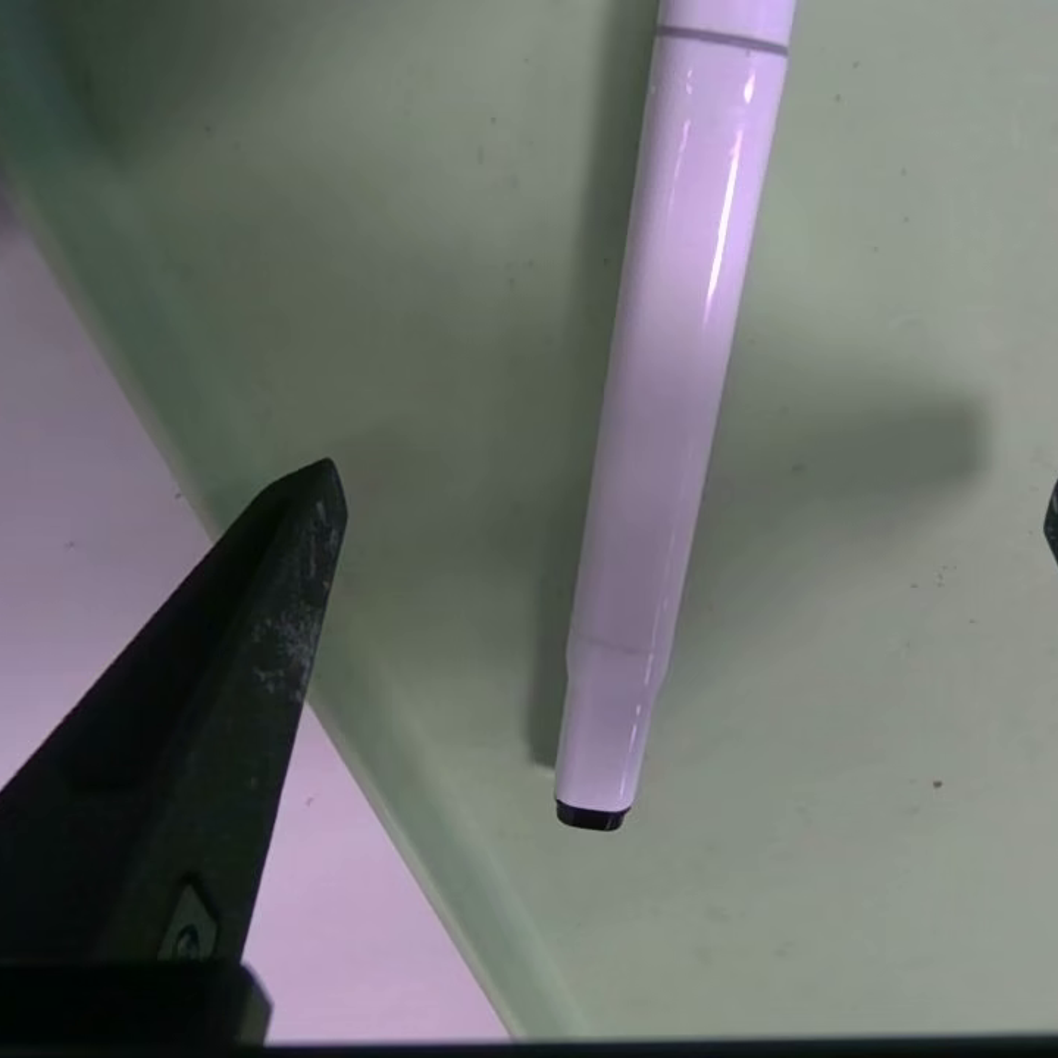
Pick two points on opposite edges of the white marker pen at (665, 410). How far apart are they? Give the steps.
Actual size ≈ 1.6 cm
Edge pixels: (605, 402), (718, 418)
Size in the image = √((718 − 605)² + (418 − 402)²) = 114 px
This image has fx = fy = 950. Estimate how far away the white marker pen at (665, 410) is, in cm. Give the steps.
Distance = focal length × actual size ÷ size in the image = 950 × 1.6 ÷ 114 = 13.3 cm
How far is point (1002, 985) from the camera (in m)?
0.185
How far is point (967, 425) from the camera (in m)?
0.141
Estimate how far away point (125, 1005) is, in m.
0.057
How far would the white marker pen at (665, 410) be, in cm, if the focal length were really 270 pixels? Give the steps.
Distance = focal length × actual size ÷ size in the image = 270 × 1.6 ÷ 114 = 3.8 cm
